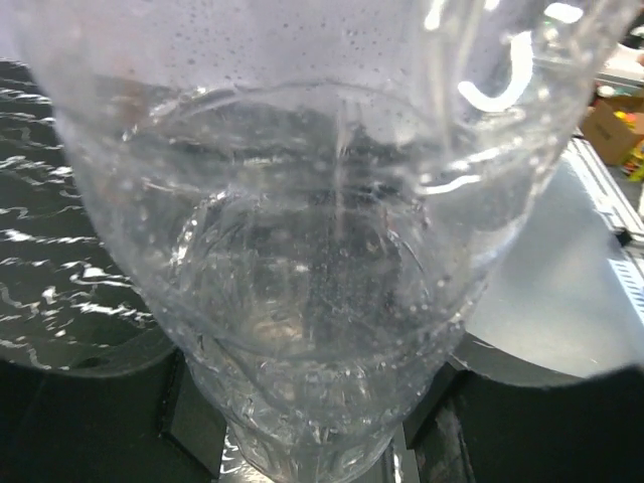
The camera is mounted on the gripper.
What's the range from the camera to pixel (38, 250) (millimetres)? 470 millimetres
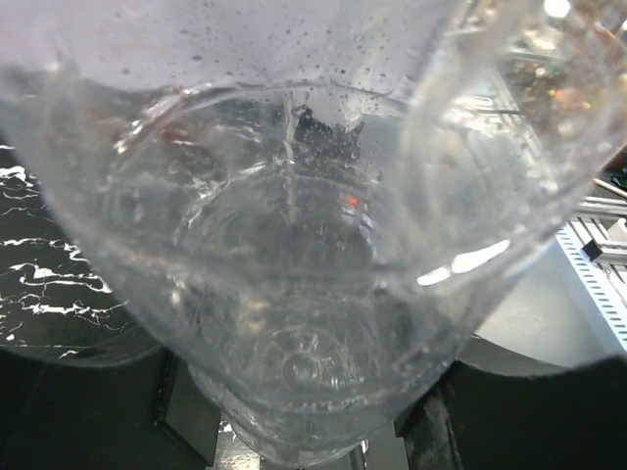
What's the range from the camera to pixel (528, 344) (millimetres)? 521 millimetres
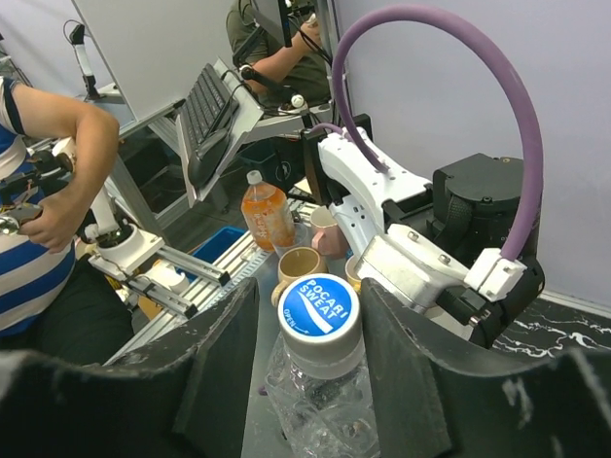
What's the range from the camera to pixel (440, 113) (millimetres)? 647 millimetres
